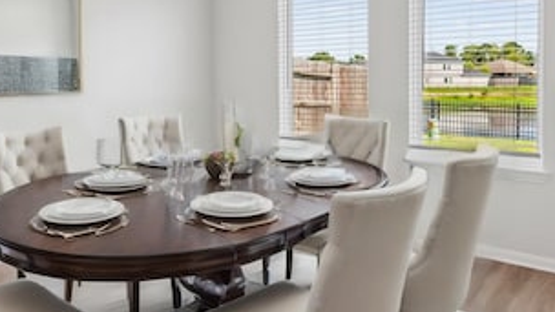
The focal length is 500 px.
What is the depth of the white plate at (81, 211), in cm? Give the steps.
Edges: (36, 214), (126, 208)
True span ≈ 30.4 cm
Apparent span = sqrt((126 - 36)^2 + (214 - 208)^2) = 90 px
Distance = focal length * true span / apparent span = 500 * 30.4 / 90 = 168.9 cm
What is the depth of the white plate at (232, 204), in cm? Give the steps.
Edges: (189, 204), (274, 205)
True span ≈ 29.8 cm
Apparent span = sqrt((274 - 189)^2 + (205 - 204)^2) = 85 px
Distance = focal length * true span / apparent span = 500 * 29.8 / 85 = 175.3 cm
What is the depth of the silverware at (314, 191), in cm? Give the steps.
Edges: (289, 186), (338, 191)
True span ≈ 21.3 cm
Apparent span = sqrt((338 - 289)^2 + (191 - 186)^2) = 49 px
Distance = focal length * true span / apparent span = 500 * 21.3 / 49 = 217.3 cm
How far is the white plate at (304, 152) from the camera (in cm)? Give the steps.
Edges: (273, 152), (330, 153)
True span ≈ 32.3 cm
Apparent span = sqrt((330 - 273)^2 + (153 - 152)^2) = 57 px
Distance = focal length * true span / apparent span = 500 * 32.3 / 57 = 283.3 cm
